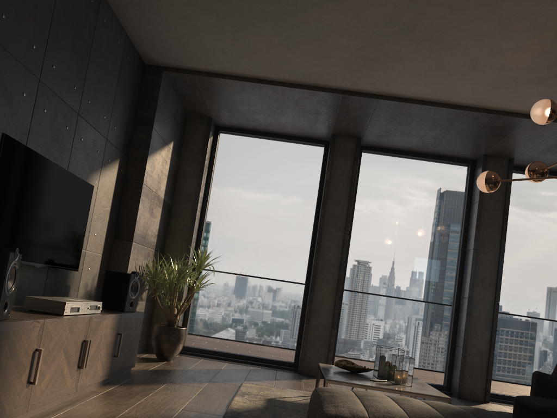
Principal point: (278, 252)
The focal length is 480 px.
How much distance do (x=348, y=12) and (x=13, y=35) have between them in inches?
90.7

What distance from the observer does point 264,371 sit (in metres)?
5.59

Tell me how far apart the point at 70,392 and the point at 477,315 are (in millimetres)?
4659

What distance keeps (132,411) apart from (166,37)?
3.27 m

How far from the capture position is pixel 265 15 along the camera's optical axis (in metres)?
3.83

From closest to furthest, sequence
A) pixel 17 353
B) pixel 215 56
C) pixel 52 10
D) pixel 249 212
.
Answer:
pixel 17 353
pixel 52 10
pixel 215 56
pixel 249 212

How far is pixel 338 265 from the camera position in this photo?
5933 mm

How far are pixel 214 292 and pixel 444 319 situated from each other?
295cm

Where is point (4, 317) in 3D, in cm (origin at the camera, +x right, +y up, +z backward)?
(-133, -31, -233)

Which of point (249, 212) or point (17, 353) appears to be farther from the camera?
point (249, 212)

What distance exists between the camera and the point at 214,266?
6240mm

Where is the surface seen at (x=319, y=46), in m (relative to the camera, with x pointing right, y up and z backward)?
(0.35, 1.79, -4.17)

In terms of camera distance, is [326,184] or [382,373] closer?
[382,373]

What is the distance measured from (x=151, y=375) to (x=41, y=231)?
5.66 feet

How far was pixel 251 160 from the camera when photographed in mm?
6370

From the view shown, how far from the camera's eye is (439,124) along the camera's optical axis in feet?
17.4

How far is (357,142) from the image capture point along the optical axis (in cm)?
607

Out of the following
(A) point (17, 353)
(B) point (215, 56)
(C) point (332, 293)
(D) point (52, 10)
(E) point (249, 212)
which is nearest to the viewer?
(A) point (17, 353)

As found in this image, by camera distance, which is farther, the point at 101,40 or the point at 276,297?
the point at 276,297

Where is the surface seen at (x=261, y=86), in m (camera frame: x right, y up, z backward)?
(-0.17, 1.73, -5.01)

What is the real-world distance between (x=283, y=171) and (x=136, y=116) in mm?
2097

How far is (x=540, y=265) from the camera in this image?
6144 millimetres

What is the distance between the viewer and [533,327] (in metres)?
6.07
